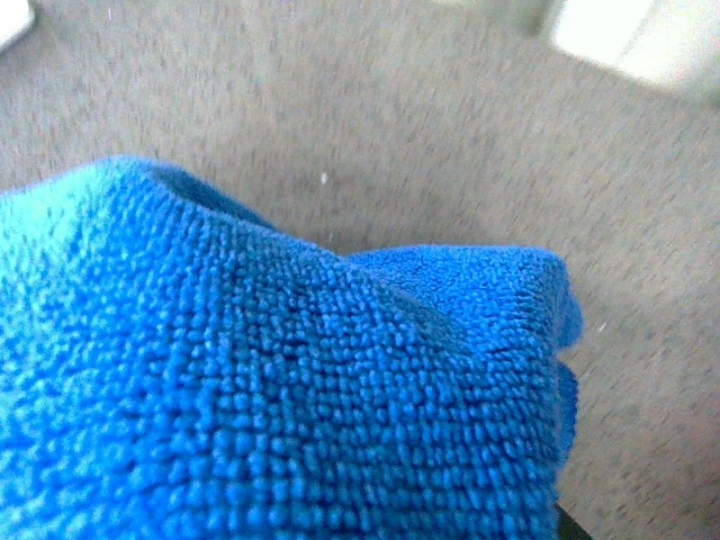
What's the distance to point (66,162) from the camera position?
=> Maybe 0.322 metres.
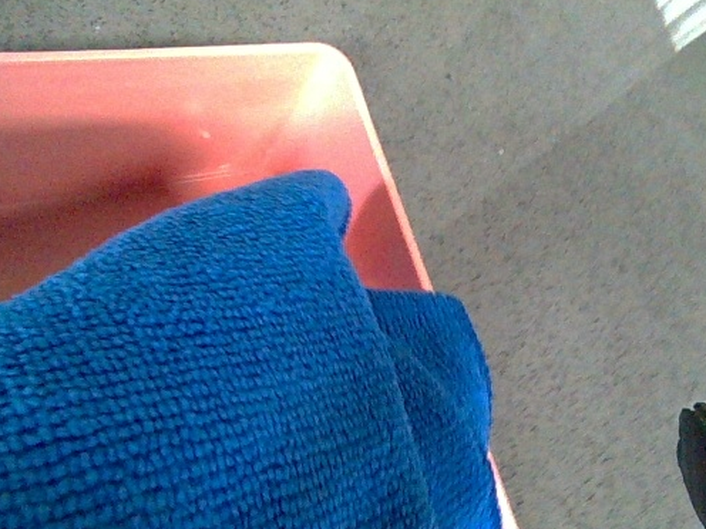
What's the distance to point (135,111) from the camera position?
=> Maybe 0.247 metres.
